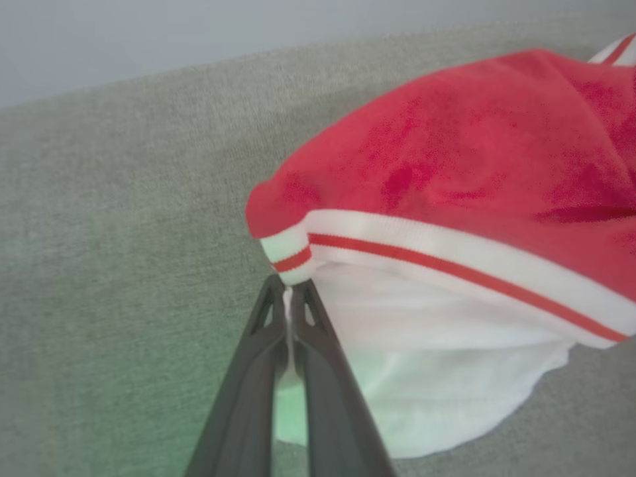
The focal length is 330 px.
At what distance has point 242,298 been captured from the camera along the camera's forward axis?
0.454 feet

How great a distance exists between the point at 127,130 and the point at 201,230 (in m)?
0.067

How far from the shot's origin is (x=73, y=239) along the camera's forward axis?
0.138m

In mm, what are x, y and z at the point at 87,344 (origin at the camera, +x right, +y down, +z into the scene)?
(-97, 45, 129)

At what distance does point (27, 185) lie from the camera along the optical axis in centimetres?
14.3

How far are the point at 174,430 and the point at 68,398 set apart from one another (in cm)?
4.7

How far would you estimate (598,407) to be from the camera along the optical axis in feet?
0.468

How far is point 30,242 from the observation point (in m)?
0.136

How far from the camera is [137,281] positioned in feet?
0.447

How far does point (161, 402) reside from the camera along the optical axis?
0.418 feet

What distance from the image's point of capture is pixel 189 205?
146mm

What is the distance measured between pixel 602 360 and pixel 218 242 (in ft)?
0.580

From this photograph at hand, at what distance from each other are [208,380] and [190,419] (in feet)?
0.053

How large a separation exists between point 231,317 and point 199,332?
15 mm

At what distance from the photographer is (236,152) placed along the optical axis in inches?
6.12

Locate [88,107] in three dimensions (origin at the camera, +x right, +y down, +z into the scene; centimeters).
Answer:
(-11.9, -6.8, 15.6)

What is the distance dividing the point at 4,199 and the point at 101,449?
0.123 m

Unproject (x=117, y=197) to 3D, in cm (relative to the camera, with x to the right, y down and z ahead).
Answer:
(-9.4, -1.9, 14.4)
